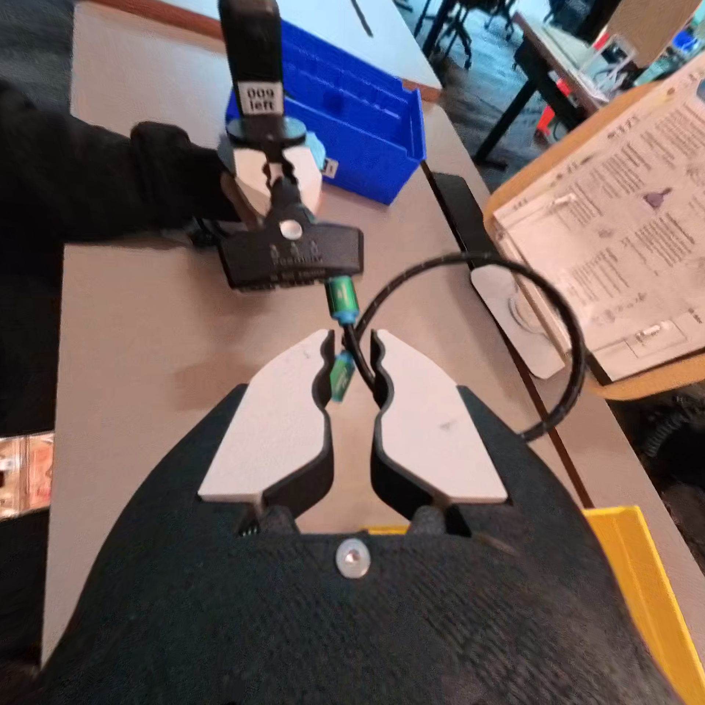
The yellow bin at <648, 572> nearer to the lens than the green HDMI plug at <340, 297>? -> no
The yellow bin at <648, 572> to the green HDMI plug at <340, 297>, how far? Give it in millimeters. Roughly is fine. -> 413 millimeters
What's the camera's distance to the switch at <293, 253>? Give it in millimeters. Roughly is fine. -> 199 millimeters
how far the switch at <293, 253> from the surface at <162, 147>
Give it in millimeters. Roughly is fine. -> 238 millimeters
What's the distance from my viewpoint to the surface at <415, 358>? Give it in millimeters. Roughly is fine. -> 106 millimeters
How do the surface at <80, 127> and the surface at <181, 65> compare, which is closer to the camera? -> the surface at <80, 127>
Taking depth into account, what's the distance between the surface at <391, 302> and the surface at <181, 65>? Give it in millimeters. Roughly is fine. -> 539 millimeters
